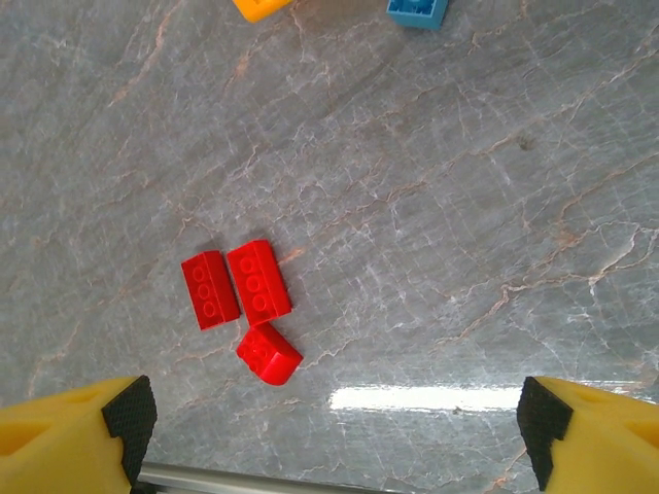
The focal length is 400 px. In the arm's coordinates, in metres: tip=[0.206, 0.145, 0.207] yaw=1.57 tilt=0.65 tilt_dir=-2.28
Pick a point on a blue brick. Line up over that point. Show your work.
Blue brick: at (430, 18)
Where the gripper would land: (482, 284)
Error right in the picture ≈ -0.029 m
Error up in the picture ≈ 0.168 m
Picture right, in the arm's axes = (cos(yaw), sin(yaw)) = (cos(1.57), sin(1.57)) = (0.001, 1.000)
Picture up, in the arm's axes = (-sin(yaw), cos(yaw)) = (-1.000, 0.001)
Move = error right × picture right + error up × picture up = -0.029 × (0.001, 1.000) + 0.168 × (-1.000, 0.001) = (-0.168, -0.029) m
New position = tip + move = (0.206, 0.145) + (-0.168, -0.029) = (0.038, 0.116) m
Distance to move = √((-0.168)² + (-0.029)²) = 0.170 m
Already lined up (within 0.02 m)? 0.170 ≥ 0.02, so no
